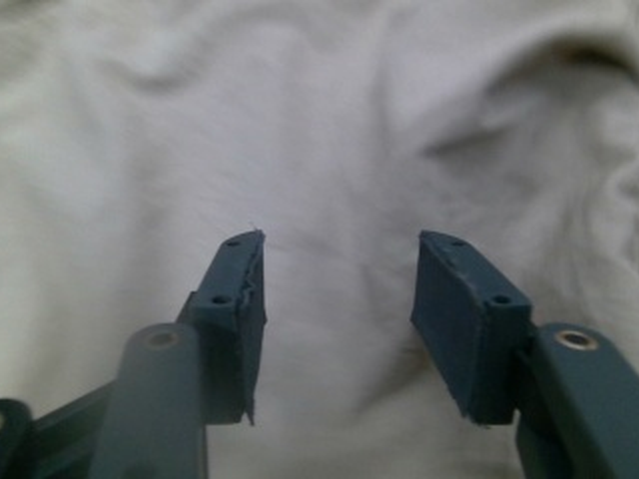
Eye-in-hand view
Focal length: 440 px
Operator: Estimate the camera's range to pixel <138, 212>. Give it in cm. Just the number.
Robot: 16.8
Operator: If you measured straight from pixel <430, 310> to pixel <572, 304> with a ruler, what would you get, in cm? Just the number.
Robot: 5.8
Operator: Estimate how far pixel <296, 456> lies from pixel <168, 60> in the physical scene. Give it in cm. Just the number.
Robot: 18.0
